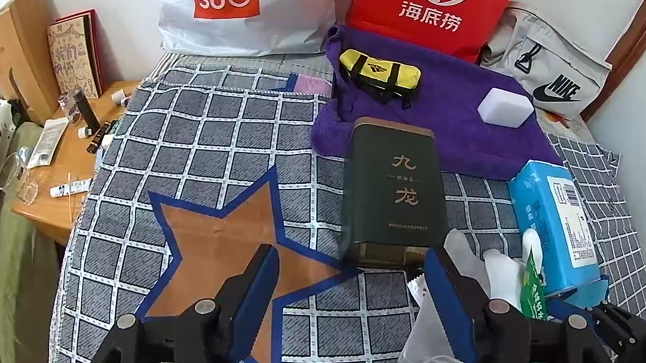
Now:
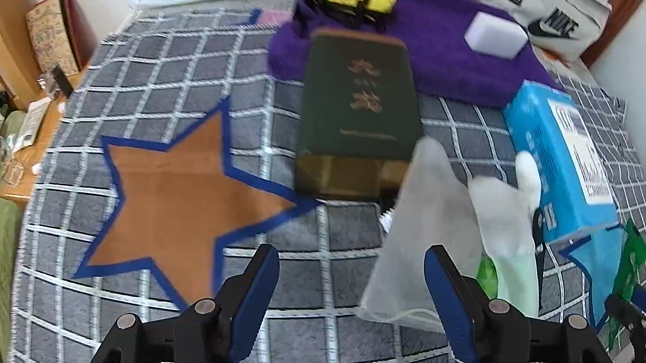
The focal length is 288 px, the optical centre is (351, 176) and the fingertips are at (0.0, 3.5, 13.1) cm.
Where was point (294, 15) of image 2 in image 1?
[331, 89]
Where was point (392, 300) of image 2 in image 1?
[423, 351]
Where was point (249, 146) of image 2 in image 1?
[298, 219]
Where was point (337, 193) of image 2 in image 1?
[373, 262]
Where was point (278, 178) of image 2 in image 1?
[324, 249]
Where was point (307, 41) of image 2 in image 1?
[349, 126]
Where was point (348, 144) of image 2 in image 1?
[392, 235]
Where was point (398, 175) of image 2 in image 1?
[423, 250]
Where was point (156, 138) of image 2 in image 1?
[207, 203]
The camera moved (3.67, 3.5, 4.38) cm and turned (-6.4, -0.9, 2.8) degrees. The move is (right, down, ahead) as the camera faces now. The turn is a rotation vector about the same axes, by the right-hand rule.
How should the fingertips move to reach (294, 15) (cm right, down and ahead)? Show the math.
Same point in image 1: (331, 89)
Lens distortion: too large to triangulate
Depth ≈ 25.0 cm
Right of the camera ≈ -5.7 cm
Down from the camera ≈ -16.1 cm
Offset = (right, down, depth) - fingertips = (-5.7, -16.1, 25.0) - (0.0, 3.5, 13.1) = (-5.7, -19.6, 11.9) cm
Is that point where the fingertips would close? no
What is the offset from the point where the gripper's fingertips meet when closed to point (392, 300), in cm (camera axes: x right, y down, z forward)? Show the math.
Same point in image 1: (423, 351)
Lens distortion: too large to triangulate
Depth ≈ 14.7 cm
Right of the camera ≈ 2.2 cm
Down from the camera ≈ 6.8 cm
Offset = (right, down, depth) - fingertips = (2.2, 6.8, 14.7) - (0.0, 3.5, 13.1) = (2.2, 3.3, 1.6) cm
Is that point where the fingertips would close? no
